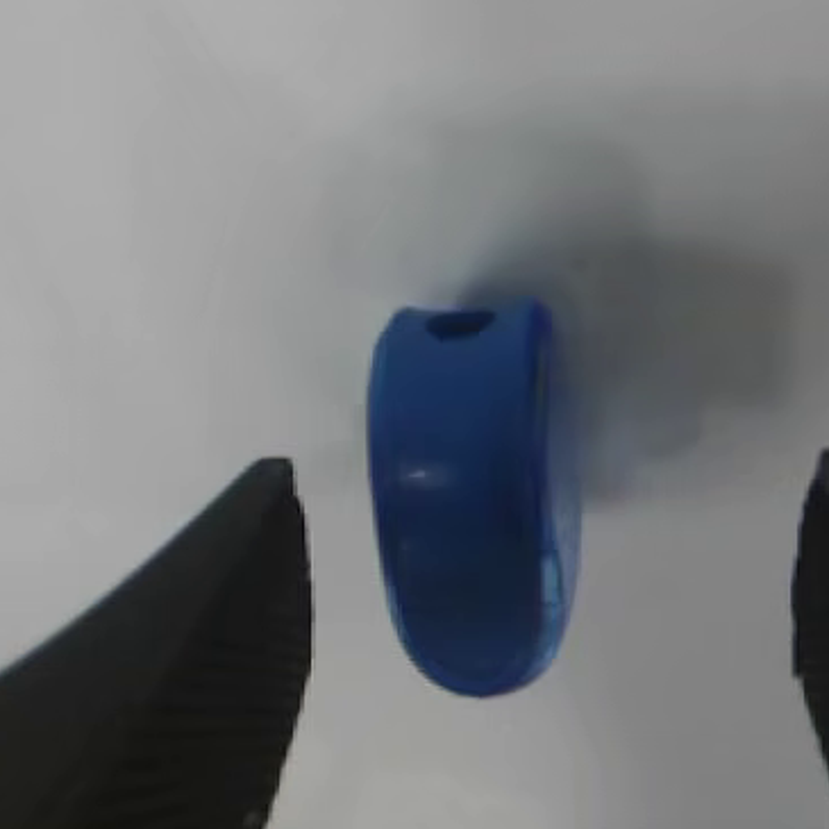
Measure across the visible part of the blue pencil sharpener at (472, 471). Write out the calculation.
True size ≈ 4.3 cm
Edges: (455, 307), (496, 696)
Size in pixels = sqrt((496 - 455)^2 + (696 - 307)^2) = 391 px
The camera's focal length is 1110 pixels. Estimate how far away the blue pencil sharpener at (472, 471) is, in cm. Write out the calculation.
Distance = focal length * true size / size in pixels = 1110 * 4.3 / 391 = 12.2 cm
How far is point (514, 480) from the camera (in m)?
0.116
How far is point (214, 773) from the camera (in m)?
0.090
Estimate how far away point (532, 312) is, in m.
0.129
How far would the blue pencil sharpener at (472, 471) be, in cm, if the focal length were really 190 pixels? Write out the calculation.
Distance = focal length * true size / size in pixels = 190 * 4.3 / 391 = 2.1 cm
